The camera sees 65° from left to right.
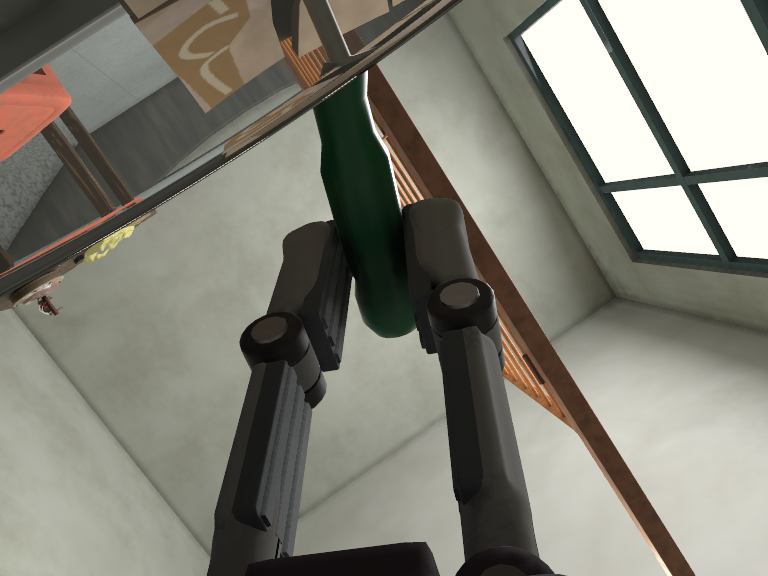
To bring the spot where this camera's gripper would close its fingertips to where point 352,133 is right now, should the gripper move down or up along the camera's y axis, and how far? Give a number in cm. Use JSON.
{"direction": "up", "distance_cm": 2.9}

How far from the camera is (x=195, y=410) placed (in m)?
3.557

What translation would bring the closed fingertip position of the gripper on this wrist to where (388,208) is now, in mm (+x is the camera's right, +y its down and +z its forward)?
(3, -15, 1)

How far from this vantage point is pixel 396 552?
6.3 cm

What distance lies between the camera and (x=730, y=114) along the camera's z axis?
7.039 feet

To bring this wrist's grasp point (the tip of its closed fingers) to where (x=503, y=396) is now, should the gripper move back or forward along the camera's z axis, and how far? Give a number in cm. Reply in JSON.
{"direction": "back", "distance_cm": 3.9}

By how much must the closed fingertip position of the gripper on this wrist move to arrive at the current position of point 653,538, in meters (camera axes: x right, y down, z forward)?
(0.646, 0.601, 1.310)

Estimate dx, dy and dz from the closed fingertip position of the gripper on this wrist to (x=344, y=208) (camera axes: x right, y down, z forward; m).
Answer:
(-0.007, -0.015, -0.001)

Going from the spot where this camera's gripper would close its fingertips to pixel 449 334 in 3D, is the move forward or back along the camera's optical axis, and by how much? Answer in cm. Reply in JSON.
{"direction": "back", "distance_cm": 3.2}

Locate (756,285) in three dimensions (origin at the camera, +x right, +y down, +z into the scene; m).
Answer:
(1.530, -0.010, 2.473)

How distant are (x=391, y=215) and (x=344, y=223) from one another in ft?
0.034

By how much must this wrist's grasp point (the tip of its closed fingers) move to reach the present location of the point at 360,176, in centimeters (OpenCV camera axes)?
(-0.3, -2.1, -0.5)

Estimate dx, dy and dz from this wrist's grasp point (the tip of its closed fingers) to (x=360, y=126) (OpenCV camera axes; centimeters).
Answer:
(-0.3, -3.1, -0.7)

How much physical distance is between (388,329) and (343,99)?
0.053 meters

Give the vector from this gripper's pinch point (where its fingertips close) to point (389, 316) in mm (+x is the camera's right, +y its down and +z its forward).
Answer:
(3, 9, 9)

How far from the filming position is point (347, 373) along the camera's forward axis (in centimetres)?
365.9

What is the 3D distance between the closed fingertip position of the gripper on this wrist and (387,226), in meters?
0.012

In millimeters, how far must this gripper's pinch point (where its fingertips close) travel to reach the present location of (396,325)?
16

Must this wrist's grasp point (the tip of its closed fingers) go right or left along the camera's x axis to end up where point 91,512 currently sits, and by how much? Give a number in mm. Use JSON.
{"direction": "left", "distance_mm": 1393}
